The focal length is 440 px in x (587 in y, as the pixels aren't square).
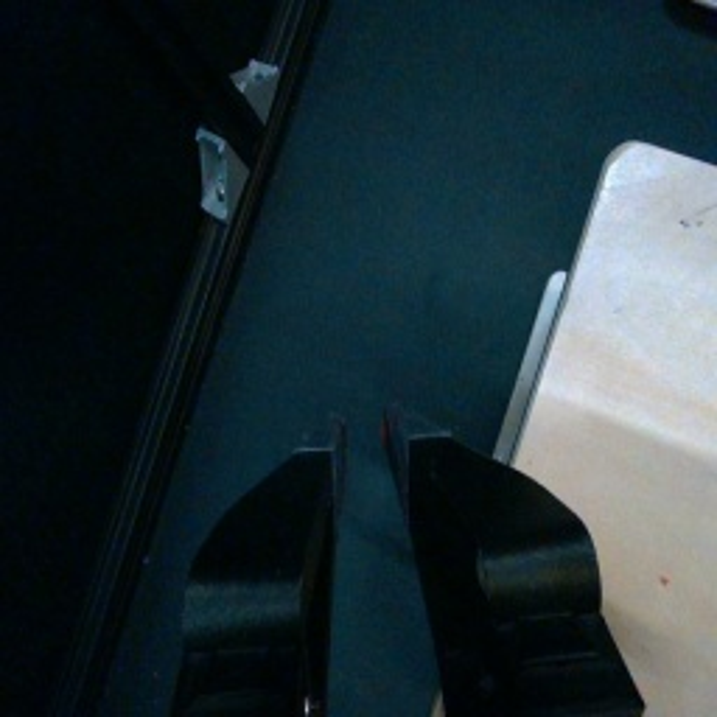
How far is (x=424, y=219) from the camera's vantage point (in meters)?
0.30

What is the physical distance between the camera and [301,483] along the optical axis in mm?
98

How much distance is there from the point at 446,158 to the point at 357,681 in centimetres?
27.1

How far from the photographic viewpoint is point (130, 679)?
332 millimetres

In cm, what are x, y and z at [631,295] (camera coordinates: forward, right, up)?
(11.5, 7.2, 1.3)

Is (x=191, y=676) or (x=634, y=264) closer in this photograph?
(x=191, y=676)

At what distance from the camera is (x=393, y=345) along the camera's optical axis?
0.993ft

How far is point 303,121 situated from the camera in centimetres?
33.5

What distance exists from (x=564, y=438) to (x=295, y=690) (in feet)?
0.28

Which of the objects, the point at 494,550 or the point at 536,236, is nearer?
the point at 494,550

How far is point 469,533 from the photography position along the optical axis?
78 millimetres

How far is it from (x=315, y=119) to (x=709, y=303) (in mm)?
284

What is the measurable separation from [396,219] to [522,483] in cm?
23.8

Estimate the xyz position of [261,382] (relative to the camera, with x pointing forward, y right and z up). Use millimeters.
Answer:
(326, -72, -12)

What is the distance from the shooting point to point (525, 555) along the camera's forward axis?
0.236ft

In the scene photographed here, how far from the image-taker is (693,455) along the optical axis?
109 mm

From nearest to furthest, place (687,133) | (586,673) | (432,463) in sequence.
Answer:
(586,673)
(432,463)
(687,133)

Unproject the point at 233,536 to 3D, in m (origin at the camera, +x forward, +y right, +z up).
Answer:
(0.080, -0.023, -0.024)

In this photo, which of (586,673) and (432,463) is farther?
(432,463)

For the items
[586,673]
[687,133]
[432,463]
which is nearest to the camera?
[586,673]

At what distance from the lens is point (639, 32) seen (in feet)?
0.87

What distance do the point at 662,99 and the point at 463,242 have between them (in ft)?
0.43

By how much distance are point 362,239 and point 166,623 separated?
0.26 meters
